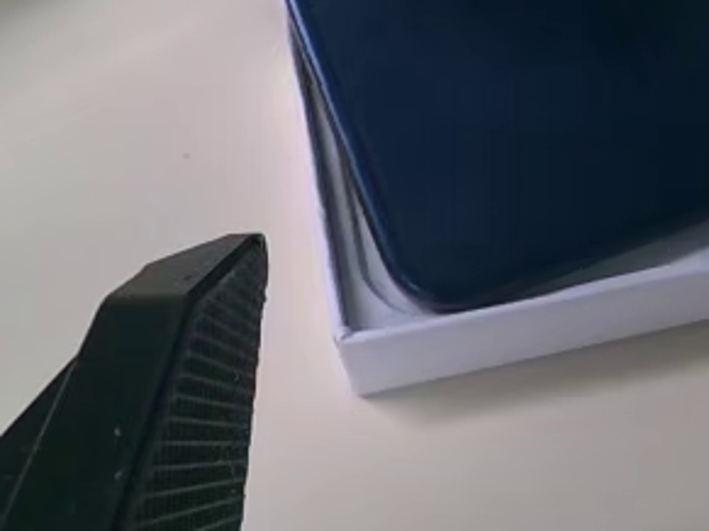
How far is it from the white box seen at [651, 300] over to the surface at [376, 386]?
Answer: 4.9 cm
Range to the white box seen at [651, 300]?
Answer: 16.2 cm
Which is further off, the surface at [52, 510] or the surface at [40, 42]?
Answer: the surface at [40, 42]
